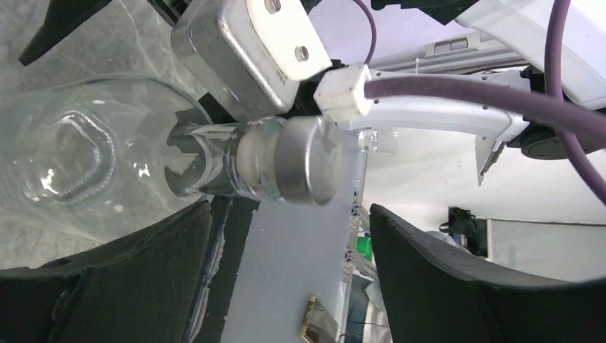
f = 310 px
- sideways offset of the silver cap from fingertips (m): right by 0.008
